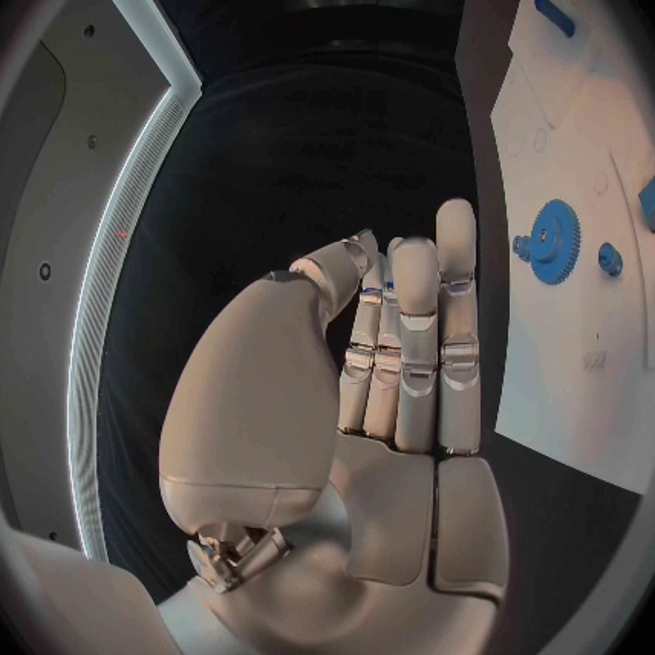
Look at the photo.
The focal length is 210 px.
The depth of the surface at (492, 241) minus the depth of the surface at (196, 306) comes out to -51.2 cm.
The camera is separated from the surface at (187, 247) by 80.2 cm.
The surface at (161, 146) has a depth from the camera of 93.5 cm.
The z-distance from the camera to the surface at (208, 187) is 82.2 cm.
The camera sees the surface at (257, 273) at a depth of 70.5 cm.
